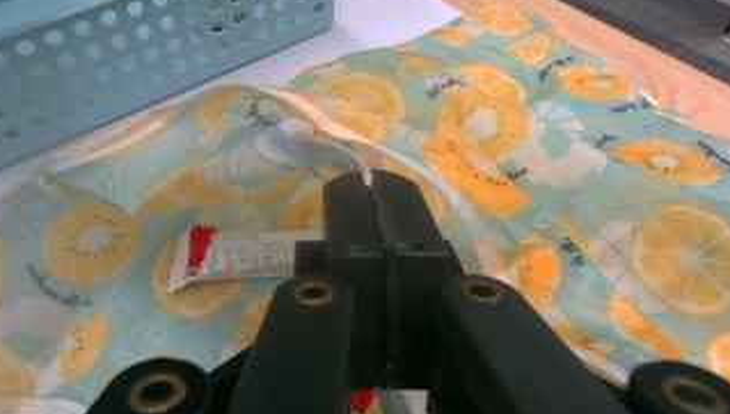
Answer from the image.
Operator: How far away does the single red-and-white tube at x=236, y=255 sit from the point where this was shot?
Robot: about 22.6 cm
Operator: Where along the depth axis is the surface at x=67, y=177, counting from the camera?
Robot: about 22.0 cm
Operator: Which one's further back, the surface at x=401, y=325 or the surface at x=625, y=65?
Robot: the surface at x=625, y=65
Operator: Is the surface at x=323, y=49 nearer to the camera than the surface at x=570, y=172, or the other way round?
Robot: the surface at x=570, y=172
Operator: Please determine how far apart the surface at x=401, y=325 and the single red-and-white tube at x=236, y=255 are.
Robot: about 15.8 cm
